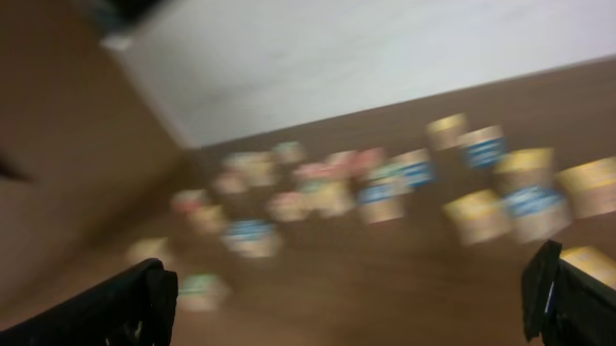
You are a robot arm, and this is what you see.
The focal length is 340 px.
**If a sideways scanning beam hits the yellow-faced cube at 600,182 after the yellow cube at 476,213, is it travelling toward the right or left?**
right

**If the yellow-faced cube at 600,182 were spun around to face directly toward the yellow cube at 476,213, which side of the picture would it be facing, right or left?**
left

